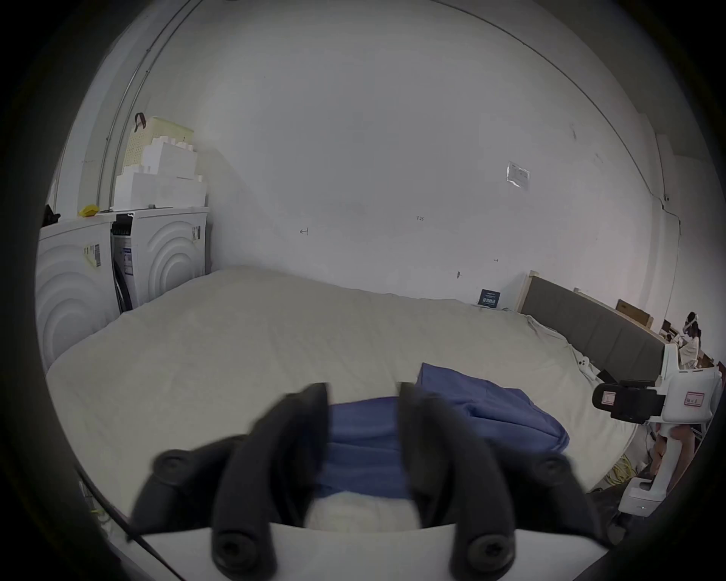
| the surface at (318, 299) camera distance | 91.3 centimeters |
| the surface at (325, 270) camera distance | 125.2 centimeters |
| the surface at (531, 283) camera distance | 125.0 centimeters |
